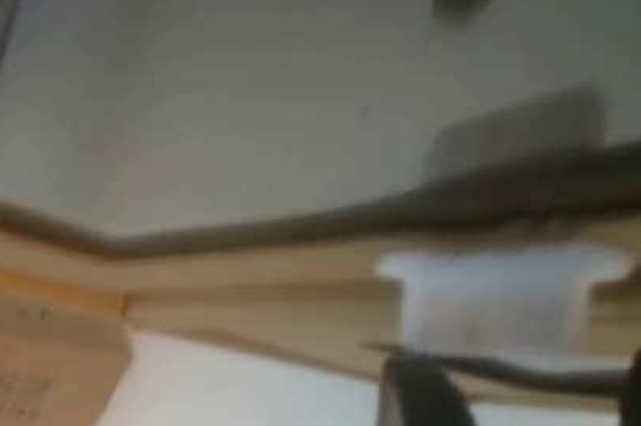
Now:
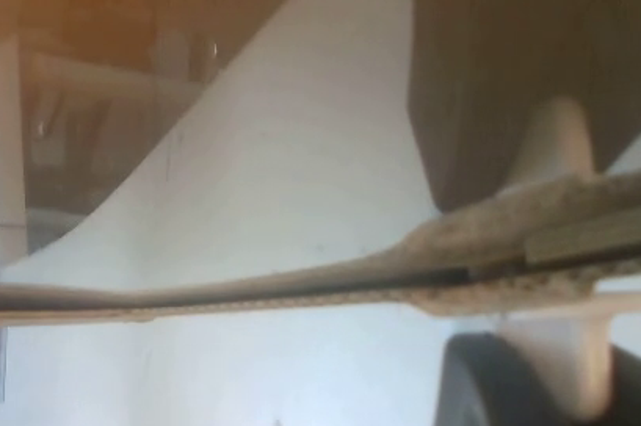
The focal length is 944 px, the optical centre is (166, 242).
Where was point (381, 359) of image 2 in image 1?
out of view
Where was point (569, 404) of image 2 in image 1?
on the gripper
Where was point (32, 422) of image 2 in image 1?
out of view
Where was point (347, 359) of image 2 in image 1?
out of view
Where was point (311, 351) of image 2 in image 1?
out of view
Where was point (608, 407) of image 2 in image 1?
on the gripper
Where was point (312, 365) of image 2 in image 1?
out of view
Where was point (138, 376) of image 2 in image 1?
out of view
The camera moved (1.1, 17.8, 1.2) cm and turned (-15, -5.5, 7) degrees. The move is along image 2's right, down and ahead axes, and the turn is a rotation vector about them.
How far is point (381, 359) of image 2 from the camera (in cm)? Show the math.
Match in image 1: out of view, so can't triangulate
Estimated depth: about 39.4 cm
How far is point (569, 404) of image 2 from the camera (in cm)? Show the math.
Match in image 1: it moves with the camera, so can't triangulate
Estimated depth: about 9.9 cm
